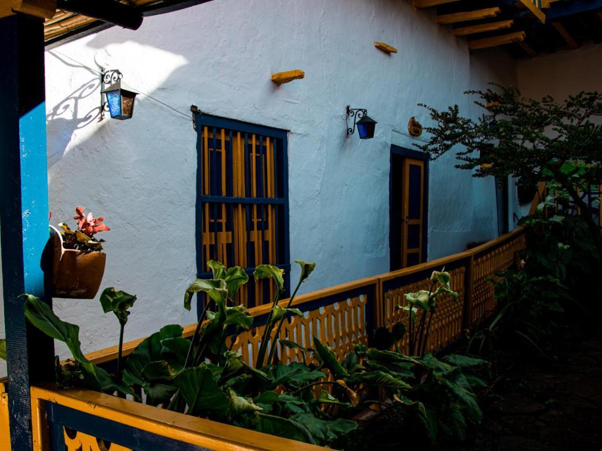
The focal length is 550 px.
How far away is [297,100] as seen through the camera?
597 centimetres

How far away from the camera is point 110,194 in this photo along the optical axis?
4030 mm

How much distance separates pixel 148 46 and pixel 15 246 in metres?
2.72

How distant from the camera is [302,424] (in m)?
2.25

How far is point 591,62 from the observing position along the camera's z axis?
490 inches

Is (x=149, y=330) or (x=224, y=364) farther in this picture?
(x=149, y=330)

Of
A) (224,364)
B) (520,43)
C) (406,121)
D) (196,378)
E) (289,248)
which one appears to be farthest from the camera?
(520,43)

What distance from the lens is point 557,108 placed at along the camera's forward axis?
7.42 metres

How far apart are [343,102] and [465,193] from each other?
464cm

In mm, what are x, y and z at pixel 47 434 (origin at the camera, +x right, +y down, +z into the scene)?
(-948, 785, 2021)

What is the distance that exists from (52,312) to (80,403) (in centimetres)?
39

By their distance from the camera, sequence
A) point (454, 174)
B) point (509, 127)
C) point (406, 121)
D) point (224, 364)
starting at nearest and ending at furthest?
point (224, 364)
point (509, 127)
point (406, 121)
point (454, 174)

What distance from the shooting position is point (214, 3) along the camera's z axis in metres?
4.97

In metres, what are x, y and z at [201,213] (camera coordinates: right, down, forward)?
(-0.87, -0.11, 4.76)

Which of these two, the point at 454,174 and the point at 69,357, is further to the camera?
the point at 454,174

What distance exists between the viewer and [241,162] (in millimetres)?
5199

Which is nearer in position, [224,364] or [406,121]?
[224,364]

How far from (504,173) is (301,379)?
210 inches

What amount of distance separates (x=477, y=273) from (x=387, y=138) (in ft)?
7.94

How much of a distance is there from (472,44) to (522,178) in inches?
180

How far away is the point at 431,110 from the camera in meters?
9.13

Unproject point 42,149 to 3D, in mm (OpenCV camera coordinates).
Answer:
(-1019, -298, 2123)

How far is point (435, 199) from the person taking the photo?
9.28 m
